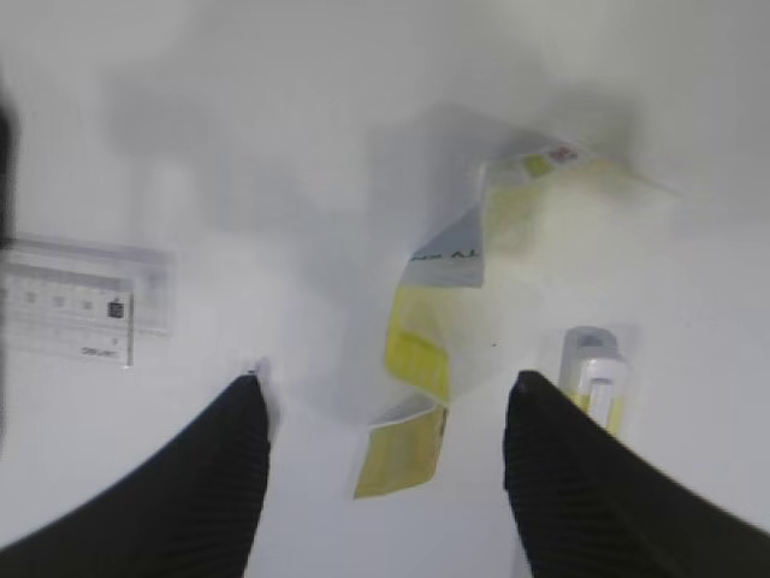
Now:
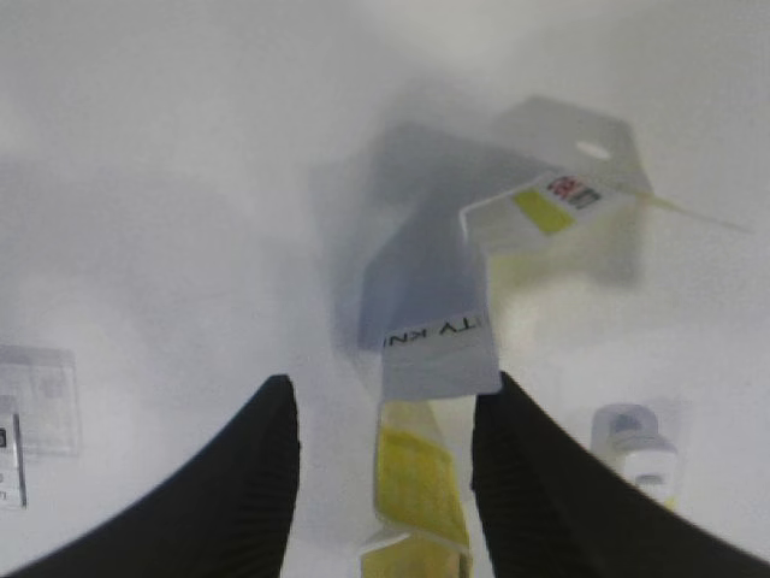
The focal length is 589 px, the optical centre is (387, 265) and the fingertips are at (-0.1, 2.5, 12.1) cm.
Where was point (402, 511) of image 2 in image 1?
[404, 373]
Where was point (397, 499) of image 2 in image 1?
[402, 365]
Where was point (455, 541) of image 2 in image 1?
[439, 397]
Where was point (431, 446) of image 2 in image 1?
[434, 346]
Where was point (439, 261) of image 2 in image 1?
[459, 202]
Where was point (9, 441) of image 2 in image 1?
[124, 313]
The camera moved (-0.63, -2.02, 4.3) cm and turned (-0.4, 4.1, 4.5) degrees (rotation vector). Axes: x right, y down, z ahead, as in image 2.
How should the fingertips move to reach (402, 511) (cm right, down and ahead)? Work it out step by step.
In image 1: (404, 373)
Lens distortion: small
Corrected for the turn = (404, 373) rotated by (0.4, -4.1, -4.5) degrees = (370, 369)
Parallax in y = 369 − 511 = -142 px
Pixels from centre = 369 − 265 = 104 px
Depth = (focal length × move down − pixels from centre × move ahead) / parallax = (589 × (-2.02) − 104 × 4.3) / (-142) = (-1189.78 − 447.2) / (-142) = -1636.98 / (-142) = 11.5 cm
Right of the camera = (x − centre x) × depth / focal length = (402 − 387) × 11.5 / 589 = 0.3 cm
Down from the camera = (y − centre y) × depth / focal length = (511 − 265) × 11.5 / 589 = 4.8 cm
From the fingertips = (right, down, depth) − fingertips = (0.3, 4.8, 11.5) − (-0.1, 2.5, 12.1) = (0.4, 2.3, -0.6) cm
Between the fingers? maybe
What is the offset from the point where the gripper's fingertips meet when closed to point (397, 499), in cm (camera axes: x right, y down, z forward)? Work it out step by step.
In image 1: (402, 365)
Lens distortion: small
Corrected for the turn = (402, 365) rotated by (0.4, -4.1, -4.5) degrees = (368, 361)
Parallax in y = 361 − 499 = -138 px
Pixels from centre = 361 − 265 = 96 px
Depth = (focal length × move down − pixels from centre × move ahead) / parallax = (589 × (-2.02) − 96 × 4.3) / (-138) = (-1189.78 − 412.8) / (-138) = -1602.58 / (-138) = 11.6 cm
Right of the camera = (x − centre x) × depth / focal length = (397 − 387) × 11.6 / 589 = 0.2 cm
Down from the camera = (y − centre y) × depth / focal length = (499 − 265) × 11.6 / 589 = 4.6 cm
From the fingertips = (right, down, depth) − fingertips = (0.2, 4.6, 11.6) − (-0.1, 2.5, 12.1) = (0.3, 2.1, -0.5) cm
Between the fingers? maybe
